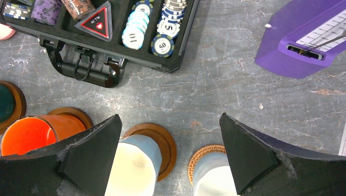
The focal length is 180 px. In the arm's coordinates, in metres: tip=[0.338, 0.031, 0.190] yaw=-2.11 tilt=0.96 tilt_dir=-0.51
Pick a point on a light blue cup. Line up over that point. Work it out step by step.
Light blue cup: pixel (135, 164)
Spot straight below the gripper: (176, 114)
Offset right in the picture ≈ -0.048 m
Offset up in the picture ≈ -0.058 m
Picture right, in the arm's axes = (cos(yaw), sin(yaw)) = (cos(-2.11), sin(-2.11)) = (-0.513, -0.858)
Picture up, in the arm's axes = (-sin(yaw), cos(yaw)) = (0.858, -0.513)
Move = offset right × picture right + offset up × picture up = -0.048 × (-0.513, -0.858) + (-0.058) × (0.858, -0.513) = (-0.025, 0.071) m
Goal = tip + move = (0.338, 0.031) + (-0.025, 0.071) = (0.313, 0.102) m
Length of the move = √((-0.025)² + 0.071²) = 0.075 m
Lined up before the move (within 0.02 m)? 0.075 ≥ 0.02, so no
